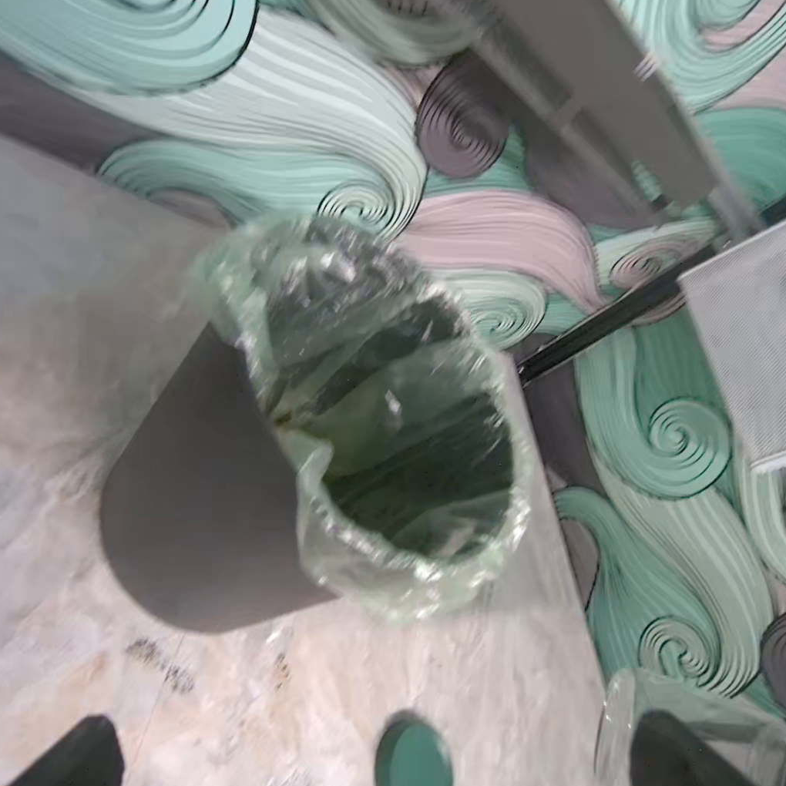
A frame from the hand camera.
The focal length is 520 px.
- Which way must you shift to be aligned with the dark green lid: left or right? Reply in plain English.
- The answer is right.
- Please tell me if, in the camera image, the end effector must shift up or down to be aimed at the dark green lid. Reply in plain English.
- Down, in the image.
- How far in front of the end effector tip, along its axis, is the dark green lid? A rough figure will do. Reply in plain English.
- 23 cm along the approach axis.
